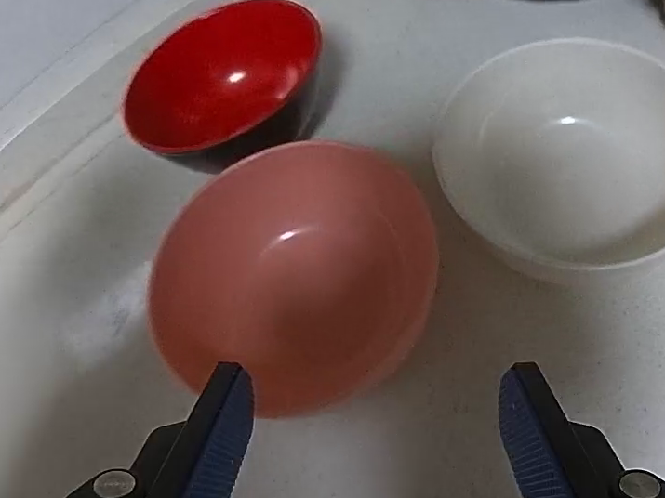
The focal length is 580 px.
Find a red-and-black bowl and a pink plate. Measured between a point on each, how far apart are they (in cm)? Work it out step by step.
Red-and-black bowl: at (229, 85), depth ≈ 35.0 cm
Pink plate: at (301, 267), depth ≈ 27.5 cm
Gap across the image ≈ 12.3 cm
Depth gap = 35.0 - 27.5 = 7.5 cm
Straight-line distance = sqrt(gap across the image^2 + depth gap^2) = sqrt(12.3^2 + 7.5^2) = 14.4 cm
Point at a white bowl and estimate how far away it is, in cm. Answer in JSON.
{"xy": [576, 153], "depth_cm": 29.1}
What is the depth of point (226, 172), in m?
0.265
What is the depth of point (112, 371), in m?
0.287
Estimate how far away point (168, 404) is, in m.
0.269
